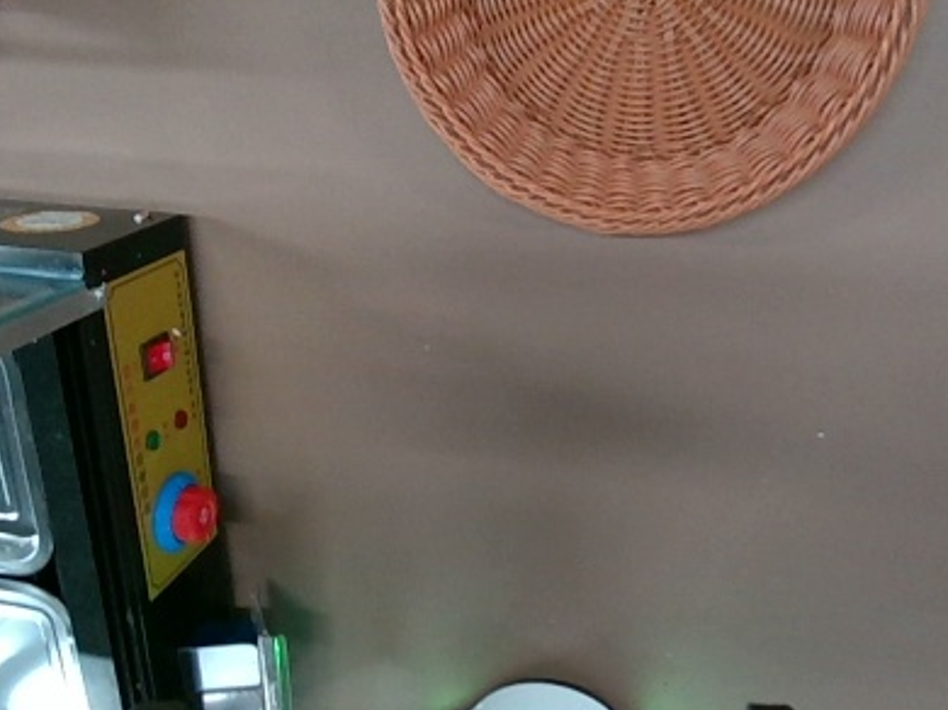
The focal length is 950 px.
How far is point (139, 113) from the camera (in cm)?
63.4
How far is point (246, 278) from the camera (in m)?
0.667
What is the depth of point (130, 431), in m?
0.614
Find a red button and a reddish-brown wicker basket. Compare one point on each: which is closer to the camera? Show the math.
Red button: at (193, 519), depth ≈ 67.1 cm
Reddish-brown wicker basket: at (647, 15), depth ≈ 53.9 cm
Comparison: 53.9 < 67.1
Answer: reddish-brown wicker basket
